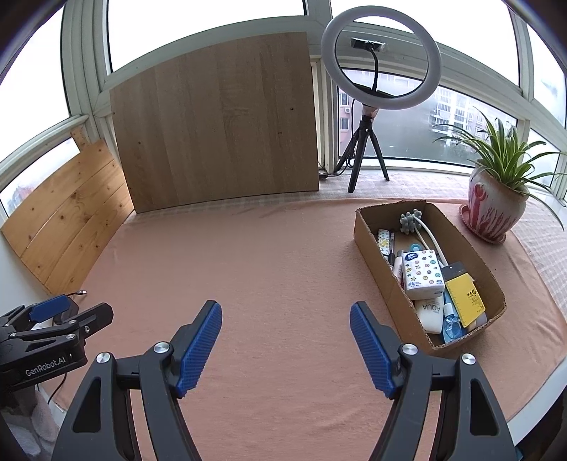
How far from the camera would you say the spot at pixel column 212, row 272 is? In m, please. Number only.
0.36

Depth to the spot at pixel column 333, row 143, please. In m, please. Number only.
0.57

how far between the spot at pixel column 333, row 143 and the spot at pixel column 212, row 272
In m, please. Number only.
0.46

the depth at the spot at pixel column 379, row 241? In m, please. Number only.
0.35

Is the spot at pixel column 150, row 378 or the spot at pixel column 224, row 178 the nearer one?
spot at pixel column 150, row 378

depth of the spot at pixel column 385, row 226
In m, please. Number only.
0.38

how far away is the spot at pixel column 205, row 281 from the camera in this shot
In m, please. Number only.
0.35

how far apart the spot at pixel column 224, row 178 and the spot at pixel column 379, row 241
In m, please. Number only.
0.39

